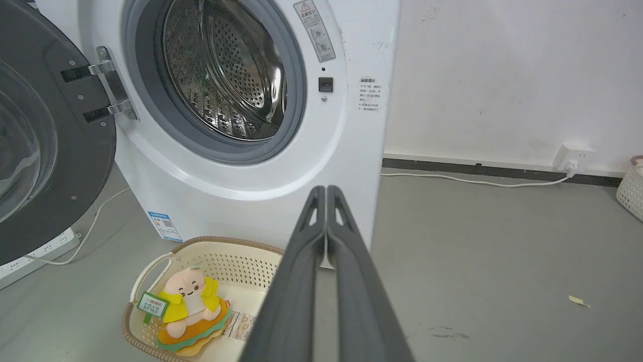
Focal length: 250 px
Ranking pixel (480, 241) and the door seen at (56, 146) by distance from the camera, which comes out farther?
pixel (480, 241)
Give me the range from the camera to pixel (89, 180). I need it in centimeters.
~46.0cm
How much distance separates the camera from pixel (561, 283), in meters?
~0.584m
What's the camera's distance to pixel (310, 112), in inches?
~16.1in
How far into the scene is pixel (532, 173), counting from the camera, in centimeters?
~88.5cm
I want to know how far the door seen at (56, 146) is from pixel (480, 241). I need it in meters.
~1.000m
